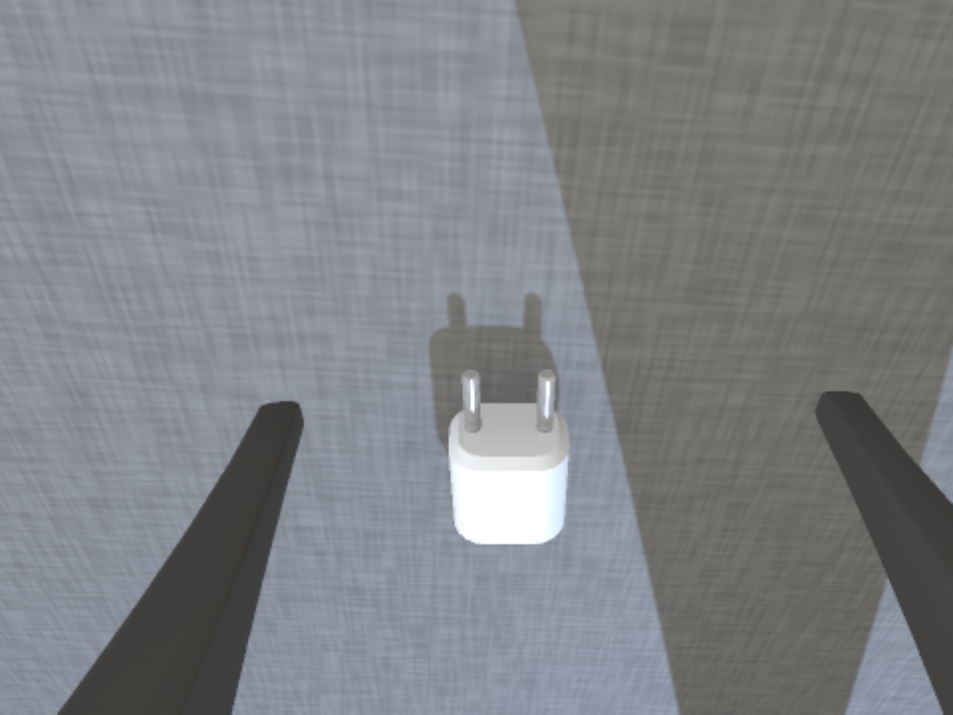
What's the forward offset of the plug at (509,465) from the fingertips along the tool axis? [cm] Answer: 2.7 centimeters
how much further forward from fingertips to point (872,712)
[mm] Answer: 42 millimeters
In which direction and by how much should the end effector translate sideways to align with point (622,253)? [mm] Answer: 19 millimeters to the right
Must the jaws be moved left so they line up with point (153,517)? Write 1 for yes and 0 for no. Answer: 1
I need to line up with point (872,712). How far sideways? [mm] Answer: 153 millimeters to the right
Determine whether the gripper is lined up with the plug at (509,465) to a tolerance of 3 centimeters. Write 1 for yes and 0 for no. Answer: 0
